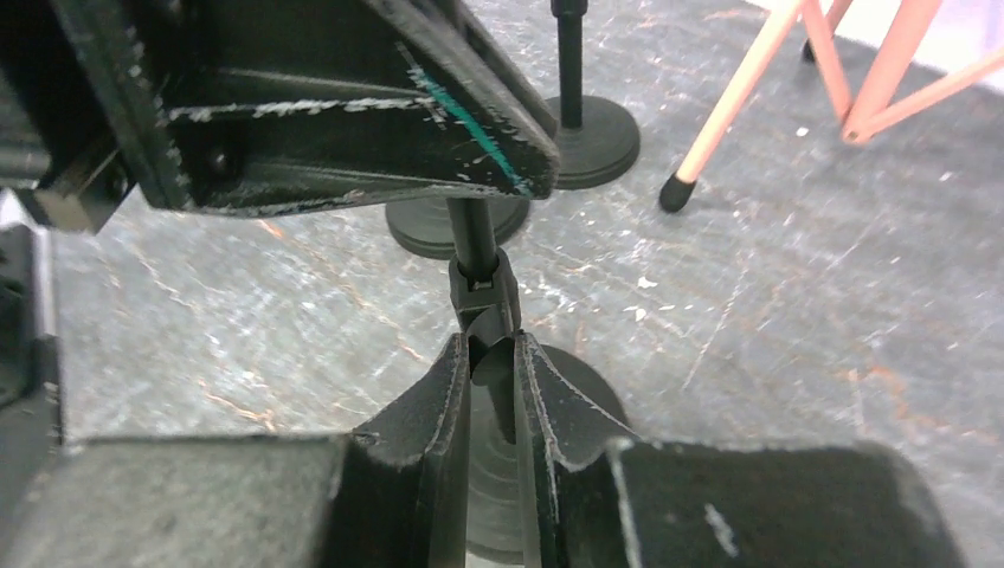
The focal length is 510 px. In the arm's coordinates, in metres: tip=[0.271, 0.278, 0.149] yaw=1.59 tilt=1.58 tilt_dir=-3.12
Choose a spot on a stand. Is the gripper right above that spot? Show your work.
Stand: pixel (597, 141)
Spot straight below the gripper: (494, 343)
Error right in the image ≈ 0.065 m
Error up in the image ≈ 0.256 m
Image right, in the arm's axes = (cos(yaw), sin(yaw)) = (cos(1.59), sin(1.59)) = (-0.019, 1.000)
Image up, in the arm's axes = (-sin(yaw), cos(yaw)) = (-1.000, -0.019)
Move = error right × image right + error up × image up = 0.065 × (-0.019, 1.000) + 0.256 × (-1.000, -0.019) = (-0.257, 0.060) m
Goal = tip + move = (0.271, 0.278) + (-0.257, 0.060) = (0.014, 0.338) m
Length of the move = √((-0.257)² + 0.060²) = 0.264 m
Lined up (within 0.02 m)? 0.264 ≥ 0.02, so no
